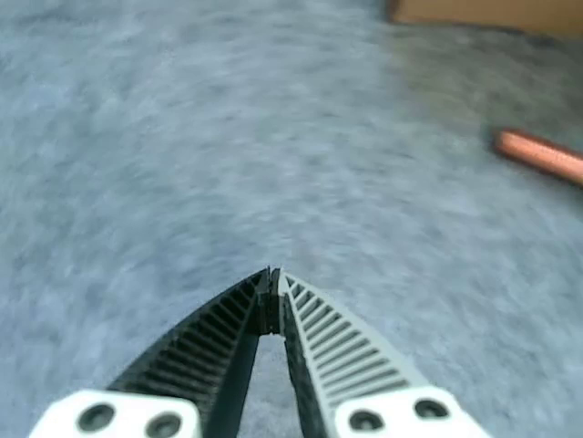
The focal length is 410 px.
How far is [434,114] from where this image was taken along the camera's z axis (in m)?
0.144

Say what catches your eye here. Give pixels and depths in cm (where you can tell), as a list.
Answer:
- copper bolt (543, 156): 13.4 cm
- cardboard box (483, 11)

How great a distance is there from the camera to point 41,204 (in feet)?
0.490

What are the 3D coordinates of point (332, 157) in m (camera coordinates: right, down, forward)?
(0.015, -0.021, 0.144)

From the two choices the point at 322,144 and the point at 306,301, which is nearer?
the point at 306,301

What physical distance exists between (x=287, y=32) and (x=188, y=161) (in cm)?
5.9

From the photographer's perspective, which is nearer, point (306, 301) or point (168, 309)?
point (306, 301)

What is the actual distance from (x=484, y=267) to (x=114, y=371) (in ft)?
0.426

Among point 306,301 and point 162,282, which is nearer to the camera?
point 306,301

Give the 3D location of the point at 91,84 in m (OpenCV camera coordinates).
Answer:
(-0.074, -0.049, 0.152)

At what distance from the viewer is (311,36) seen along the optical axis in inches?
5.90

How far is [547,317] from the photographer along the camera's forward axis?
0.439ft

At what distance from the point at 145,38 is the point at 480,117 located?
0.124 metres

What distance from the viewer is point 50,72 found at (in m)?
0.154

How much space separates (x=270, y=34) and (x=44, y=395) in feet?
0.493

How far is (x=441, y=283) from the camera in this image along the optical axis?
137mm

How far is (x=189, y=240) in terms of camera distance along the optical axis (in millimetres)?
144

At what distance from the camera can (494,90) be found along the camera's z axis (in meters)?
0.143
